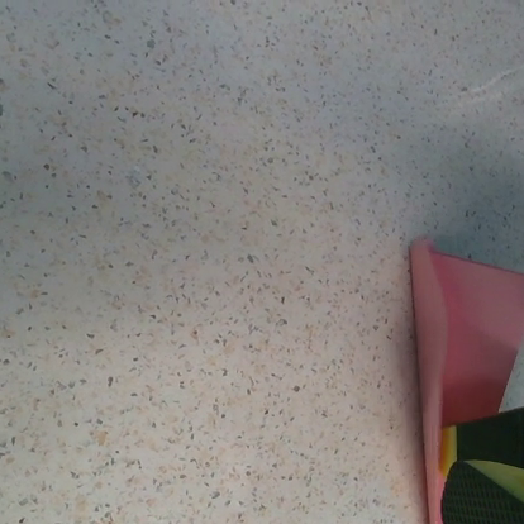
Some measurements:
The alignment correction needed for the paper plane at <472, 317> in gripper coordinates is 15.9 cm right and 6.8 cm down.
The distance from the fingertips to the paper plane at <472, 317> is 26.0 cm.
